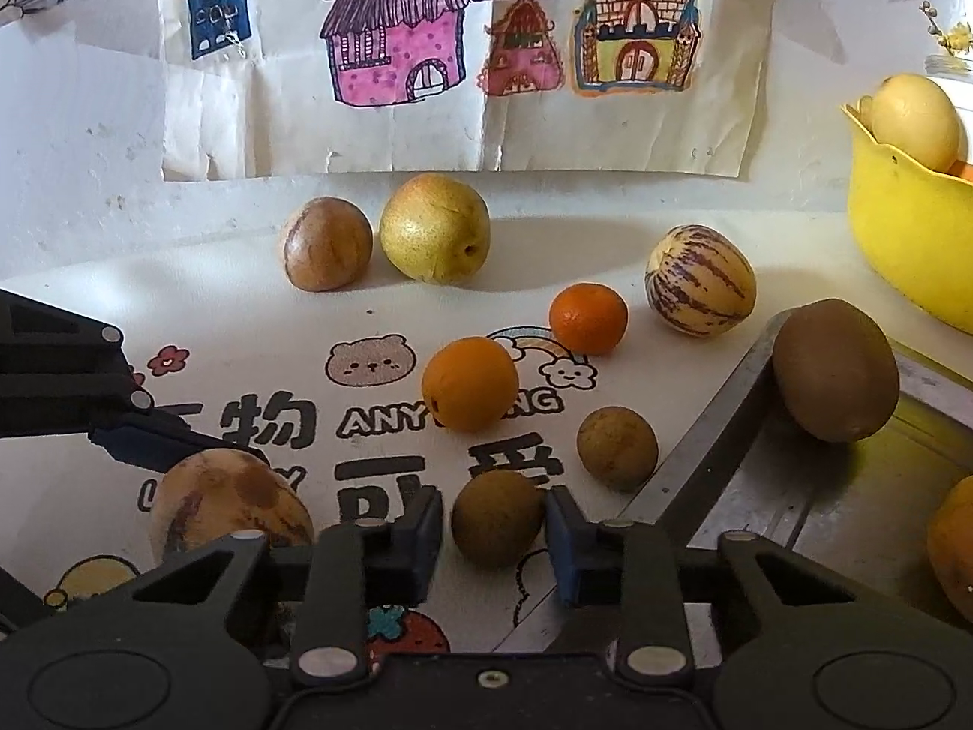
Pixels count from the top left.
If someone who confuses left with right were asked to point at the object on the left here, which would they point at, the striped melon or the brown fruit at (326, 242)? the striped melon
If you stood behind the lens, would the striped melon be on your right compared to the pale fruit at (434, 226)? yes
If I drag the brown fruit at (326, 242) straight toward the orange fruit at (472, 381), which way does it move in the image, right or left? right
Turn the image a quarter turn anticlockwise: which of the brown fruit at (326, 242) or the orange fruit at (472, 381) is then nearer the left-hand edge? the brown fruit
